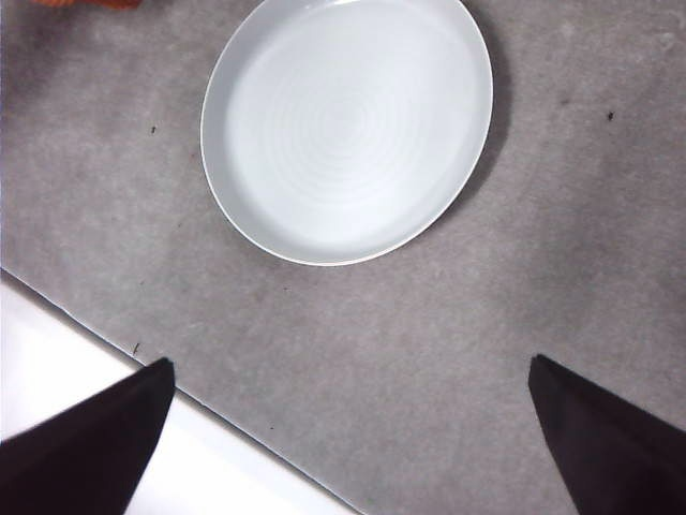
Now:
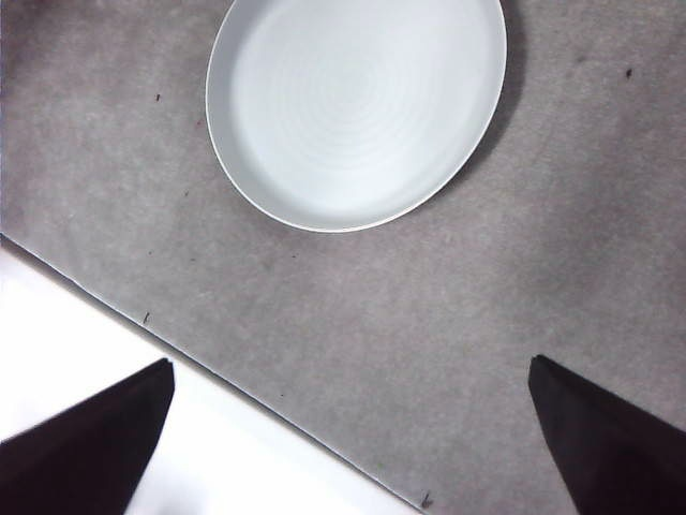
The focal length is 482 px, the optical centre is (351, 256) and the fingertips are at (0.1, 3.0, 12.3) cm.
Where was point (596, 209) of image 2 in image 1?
[581, 247]
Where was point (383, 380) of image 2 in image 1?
[373, 414]
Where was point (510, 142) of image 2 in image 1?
[497, 180]
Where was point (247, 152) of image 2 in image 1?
[240, 186]
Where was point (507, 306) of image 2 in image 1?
[496, 340]
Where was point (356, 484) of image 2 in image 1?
out of view
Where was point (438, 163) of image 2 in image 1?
[430, 198]
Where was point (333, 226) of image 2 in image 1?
[325, 260]
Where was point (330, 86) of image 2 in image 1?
[322, 121]
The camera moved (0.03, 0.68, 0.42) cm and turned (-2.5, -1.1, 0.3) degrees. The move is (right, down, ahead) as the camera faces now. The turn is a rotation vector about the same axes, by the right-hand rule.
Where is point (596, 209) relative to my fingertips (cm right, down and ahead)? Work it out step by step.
Match in image 1: (581, 247)
Lens distortion: small, but there's too little parallax to triangulate reliably
Depth by eye ≈ 24.6 cm
Right of the camera = (x - centre x) · depth / focal length = (596 - 351) · 24.6 / 482 = 12.5 cm
Down from the camera = (y - centre y) · depth / focal length = (209 - 256) · 24.6 / 482 = -2.4 cm
From the fingertips = (right, down, depth) - fingertips = (12.5, -2.4, 24.6) - (0.1, 3.0, 12.3) = (12.4, -5.4, 12.3) cm
Would the fingertips close on that exact spot? no
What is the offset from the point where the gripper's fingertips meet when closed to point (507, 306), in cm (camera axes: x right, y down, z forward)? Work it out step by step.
Match in image 1: (496, 340)
Lens distortion: small
With the camera's turn undone = (496, 340) rotated by (2.5, 1.1, -0.3) degrees = (506, 318)
Shift in y = 318 - 306 = 12 px
Pixels from centre = 318 - 256 = 62 px
Depth = (focal length · move down - pixels from centre · move ahead) / shift = (482 · 0.68 - 62 · 0.42) / 12 = (327.76 - 26.04) / 12 = 301.72 / 12 = 25.1 cm
Right of the camera = (x - centre x) · depth / focal length = (507 - 351) · 25.1 / 482 = 8.1 cm
Down from the camera = (y - centre y) · depth / focal length = (306 - 256) · 25.1 / 482 = 2.6 cm
From the fingertips = (right, down, depth) - fingertips = (8.1, 2.6, 25.1) - (0.1, 3.0, 12.3) = (8.0, -0.4, 12.8) cm
Would the fingertips close on that exact spot? no
